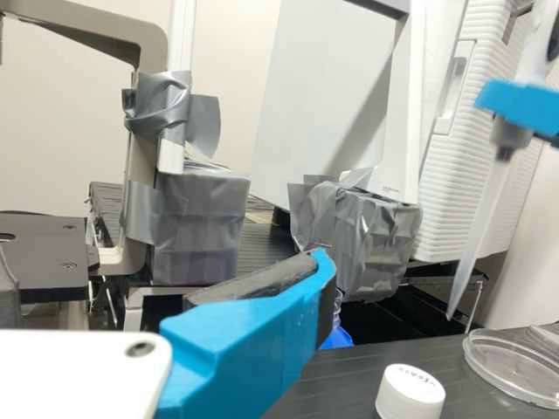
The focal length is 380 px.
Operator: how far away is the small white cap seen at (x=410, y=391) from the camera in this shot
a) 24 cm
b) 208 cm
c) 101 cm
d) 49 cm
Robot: a
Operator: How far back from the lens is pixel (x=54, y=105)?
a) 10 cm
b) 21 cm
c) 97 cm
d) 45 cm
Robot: c
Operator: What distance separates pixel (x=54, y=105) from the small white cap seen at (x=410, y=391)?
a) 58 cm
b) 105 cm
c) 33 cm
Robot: b
